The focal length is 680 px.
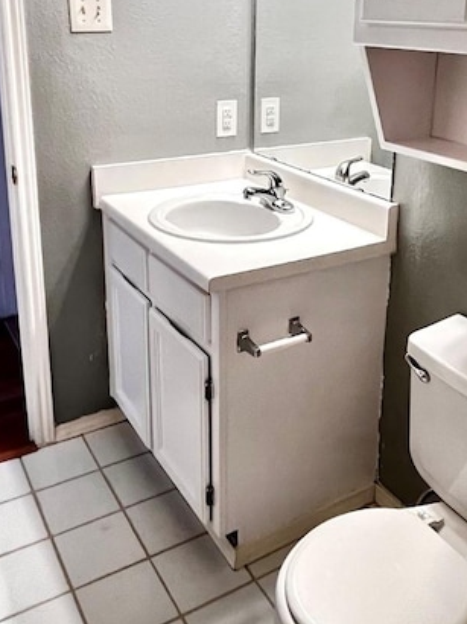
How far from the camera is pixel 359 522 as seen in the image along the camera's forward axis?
1426mm

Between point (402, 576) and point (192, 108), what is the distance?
4.73 feet

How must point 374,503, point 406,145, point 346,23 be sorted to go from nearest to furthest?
point 406,145, point 346,23, point 374,503

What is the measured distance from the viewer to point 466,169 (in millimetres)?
1244

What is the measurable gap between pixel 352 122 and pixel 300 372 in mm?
672

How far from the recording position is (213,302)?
4.94ft

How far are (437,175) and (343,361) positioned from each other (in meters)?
0.53

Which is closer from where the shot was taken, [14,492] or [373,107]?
[373,107]

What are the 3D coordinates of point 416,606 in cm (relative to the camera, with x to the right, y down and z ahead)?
(32, 49, 125)

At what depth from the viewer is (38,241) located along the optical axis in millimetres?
2051

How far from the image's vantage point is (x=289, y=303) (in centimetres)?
161

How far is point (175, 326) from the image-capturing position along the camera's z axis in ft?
5.65

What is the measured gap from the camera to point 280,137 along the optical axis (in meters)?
2.10

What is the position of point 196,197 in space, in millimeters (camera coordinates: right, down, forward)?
(-108, -348, 2018)

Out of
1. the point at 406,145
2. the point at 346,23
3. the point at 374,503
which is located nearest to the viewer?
the point at 406,145

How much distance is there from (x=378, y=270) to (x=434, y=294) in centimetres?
17

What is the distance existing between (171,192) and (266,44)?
56cm

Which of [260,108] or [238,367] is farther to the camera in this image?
[260,108]

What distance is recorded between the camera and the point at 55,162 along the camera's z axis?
78.2 inches

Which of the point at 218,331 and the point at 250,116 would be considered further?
the point at 250,116

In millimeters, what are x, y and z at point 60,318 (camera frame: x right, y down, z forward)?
(-536, 8, 2196)

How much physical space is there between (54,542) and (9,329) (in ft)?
4.12

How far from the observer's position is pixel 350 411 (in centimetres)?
185
